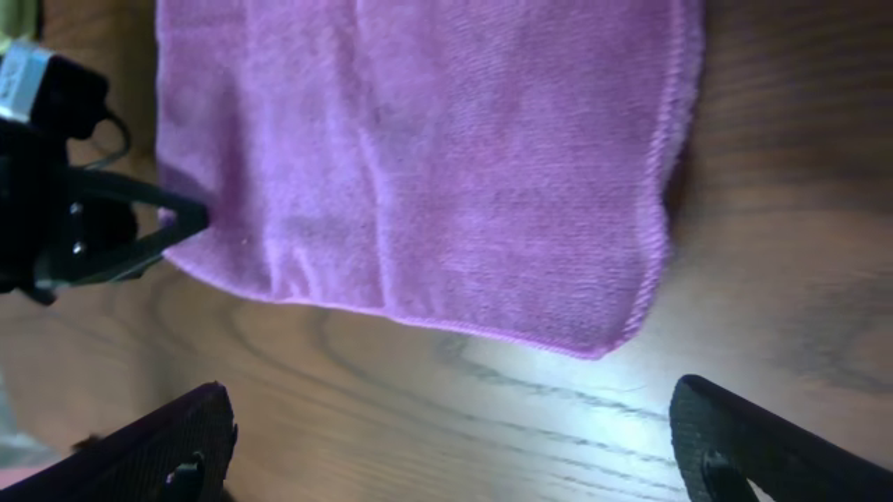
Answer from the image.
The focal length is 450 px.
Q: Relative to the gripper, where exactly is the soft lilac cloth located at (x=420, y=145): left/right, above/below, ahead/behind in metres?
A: left 0.011, then up 0.028, then forward 0.136
